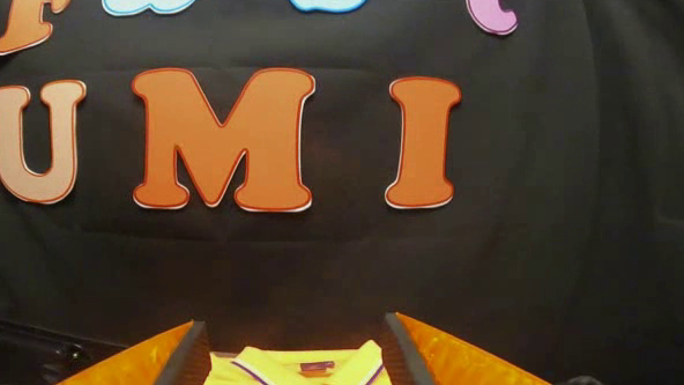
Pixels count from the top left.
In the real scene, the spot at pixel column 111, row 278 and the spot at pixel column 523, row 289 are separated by 1.034 m, point to point.
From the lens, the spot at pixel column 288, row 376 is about 0.366 m away.
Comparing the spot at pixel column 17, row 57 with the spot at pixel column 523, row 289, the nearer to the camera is the spot at pixel column 17, row 57.
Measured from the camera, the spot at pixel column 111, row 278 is 0.726 m away.
